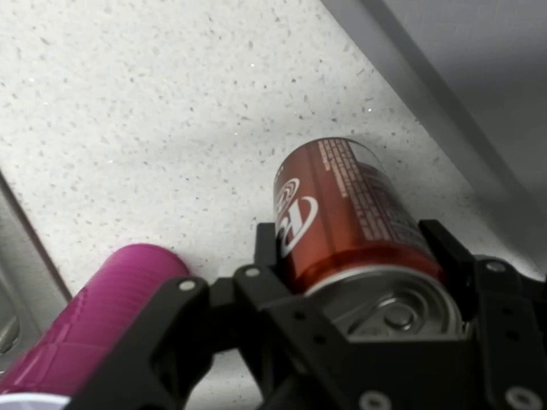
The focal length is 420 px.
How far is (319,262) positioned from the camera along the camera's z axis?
0.413ft

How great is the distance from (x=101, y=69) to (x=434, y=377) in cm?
20.1

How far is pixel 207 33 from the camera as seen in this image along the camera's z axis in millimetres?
199

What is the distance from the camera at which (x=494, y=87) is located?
20.2 centimetres

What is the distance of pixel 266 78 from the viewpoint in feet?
0.68

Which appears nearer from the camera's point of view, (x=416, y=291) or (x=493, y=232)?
(x=416, y=291)

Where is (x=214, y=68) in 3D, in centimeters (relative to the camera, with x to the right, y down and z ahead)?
(-2.9, -6.8, 20.6)

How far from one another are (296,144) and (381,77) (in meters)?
0.05

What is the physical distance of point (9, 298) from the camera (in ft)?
0.92

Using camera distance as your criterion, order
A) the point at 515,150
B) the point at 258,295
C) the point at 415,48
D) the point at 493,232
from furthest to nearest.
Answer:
the point at 493,232, the point at 515,150, the point at 415,48, the point at 258,295

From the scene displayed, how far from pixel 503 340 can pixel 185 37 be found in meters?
0.18

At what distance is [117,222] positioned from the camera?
0.826 ft

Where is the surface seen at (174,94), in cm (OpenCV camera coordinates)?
(-5.1, -5.6, 21.3)

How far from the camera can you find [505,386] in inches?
2.86

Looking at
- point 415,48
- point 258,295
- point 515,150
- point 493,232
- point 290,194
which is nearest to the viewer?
point 258,295

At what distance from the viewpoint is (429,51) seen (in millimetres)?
193

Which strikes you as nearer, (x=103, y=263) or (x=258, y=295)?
(x=258, y=295)

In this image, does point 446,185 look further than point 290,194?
Yes

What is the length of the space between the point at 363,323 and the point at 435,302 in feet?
0.07

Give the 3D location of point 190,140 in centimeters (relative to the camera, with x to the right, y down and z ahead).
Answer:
(-4.5, -3.5, 22.4)

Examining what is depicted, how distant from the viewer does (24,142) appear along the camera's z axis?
231 mm

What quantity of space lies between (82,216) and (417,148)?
19.6 cm

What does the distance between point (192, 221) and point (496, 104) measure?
0.17 metres
